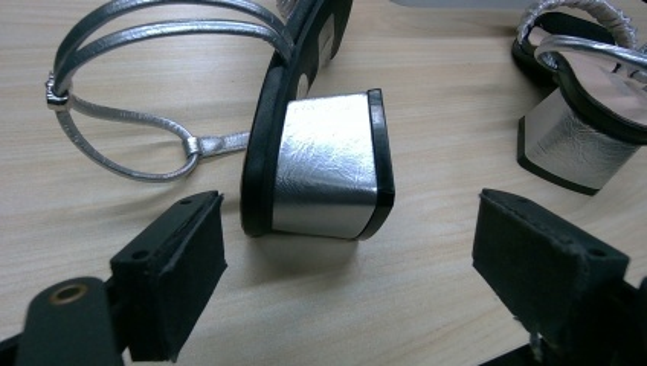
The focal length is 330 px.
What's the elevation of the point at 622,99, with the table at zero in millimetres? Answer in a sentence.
Its height is 50mm.
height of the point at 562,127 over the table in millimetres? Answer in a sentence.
Its height is 28mm.
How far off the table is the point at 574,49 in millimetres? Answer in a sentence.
Its height is 56mm.
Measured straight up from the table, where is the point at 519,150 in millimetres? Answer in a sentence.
Its height is 0mm.
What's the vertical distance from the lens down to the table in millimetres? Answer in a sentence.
It's 138mm up.
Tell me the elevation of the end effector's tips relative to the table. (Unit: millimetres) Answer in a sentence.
The drop is 45mm.
